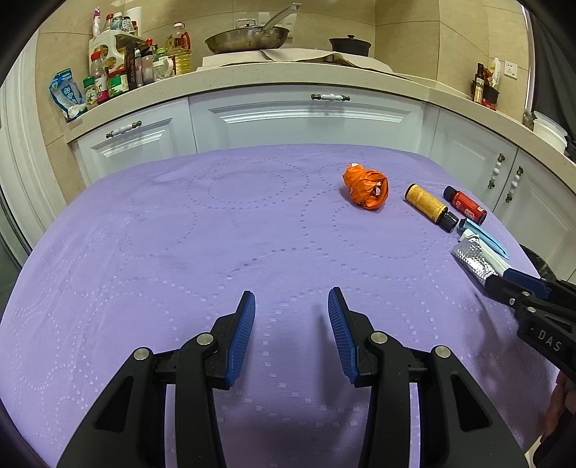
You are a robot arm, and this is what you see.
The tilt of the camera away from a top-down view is 49°.
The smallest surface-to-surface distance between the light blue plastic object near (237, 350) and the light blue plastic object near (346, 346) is 0.039 metres.
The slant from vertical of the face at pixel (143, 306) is 90°.
